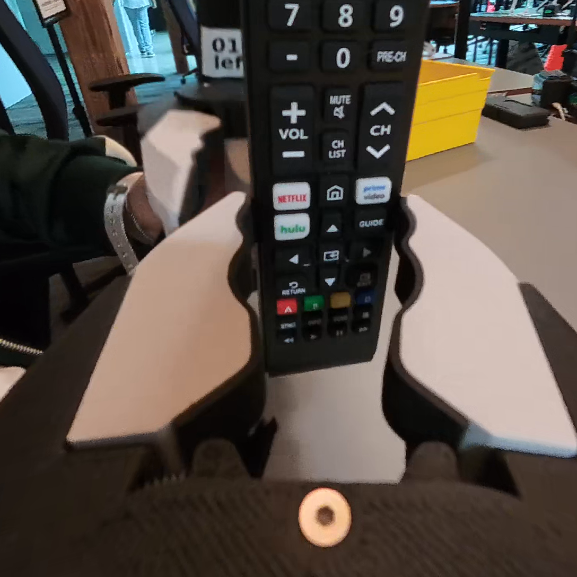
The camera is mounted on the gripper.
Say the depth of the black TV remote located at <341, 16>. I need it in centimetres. 8.8
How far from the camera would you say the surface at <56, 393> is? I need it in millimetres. 75
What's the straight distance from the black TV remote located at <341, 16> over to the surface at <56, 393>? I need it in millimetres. 92
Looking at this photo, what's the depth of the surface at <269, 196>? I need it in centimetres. 11.7
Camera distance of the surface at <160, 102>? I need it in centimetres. 21.3
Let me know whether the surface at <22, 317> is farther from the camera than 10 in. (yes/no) Yes.
